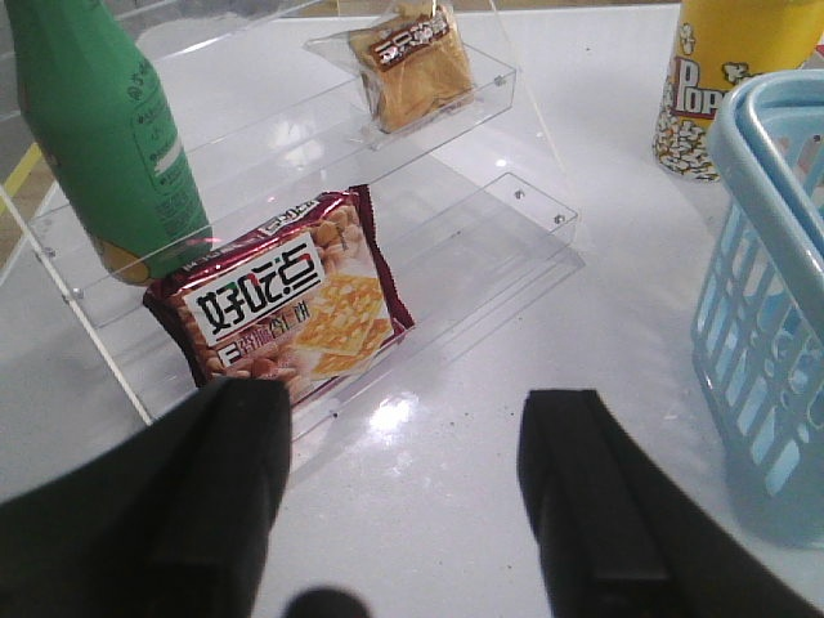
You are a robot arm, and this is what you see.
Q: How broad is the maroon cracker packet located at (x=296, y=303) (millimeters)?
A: 136 millimeters
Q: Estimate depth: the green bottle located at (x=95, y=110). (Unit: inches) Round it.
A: 12 inches
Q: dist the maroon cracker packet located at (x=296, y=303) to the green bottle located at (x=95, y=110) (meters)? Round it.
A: 0.15 meters
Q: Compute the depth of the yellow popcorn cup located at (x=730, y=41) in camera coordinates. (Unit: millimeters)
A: 483 millimeters
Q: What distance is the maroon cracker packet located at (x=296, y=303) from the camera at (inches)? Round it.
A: 15 inches
